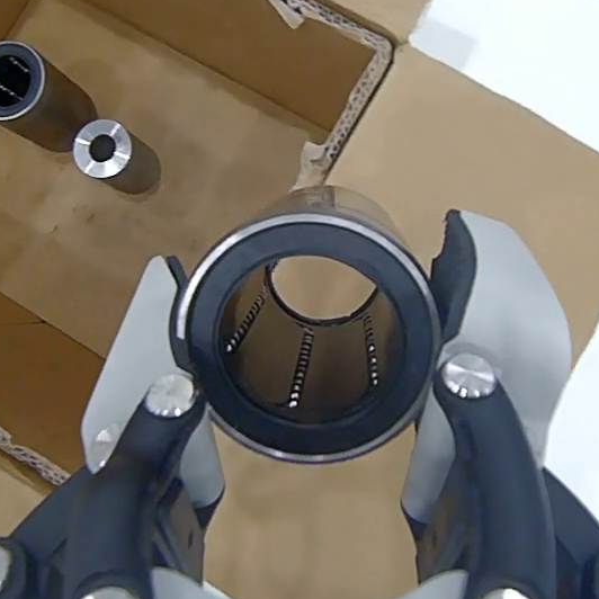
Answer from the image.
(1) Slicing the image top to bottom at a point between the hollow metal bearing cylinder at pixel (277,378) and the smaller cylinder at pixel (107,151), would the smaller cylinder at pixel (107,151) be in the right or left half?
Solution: left
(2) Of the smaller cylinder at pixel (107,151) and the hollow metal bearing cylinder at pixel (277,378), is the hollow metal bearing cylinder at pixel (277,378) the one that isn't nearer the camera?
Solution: no
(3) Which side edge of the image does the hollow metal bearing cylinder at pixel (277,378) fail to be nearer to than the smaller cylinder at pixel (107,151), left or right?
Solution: left
